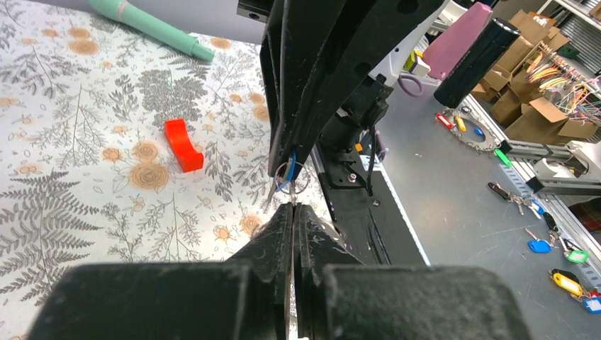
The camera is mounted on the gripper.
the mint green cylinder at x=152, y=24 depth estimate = 54 centimetres.
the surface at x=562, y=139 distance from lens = 242 centimetres.
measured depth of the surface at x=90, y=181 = 35 centimetres.
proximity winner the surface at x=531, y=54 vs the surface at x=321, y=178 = The surface at x=321, y=178.
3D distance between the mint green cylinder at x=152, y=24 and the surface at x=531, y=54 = 361 centimetres.
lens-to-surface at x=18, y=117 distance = 37 centimetres.
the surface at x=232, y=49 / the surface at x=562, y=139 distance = 287 centimetres.
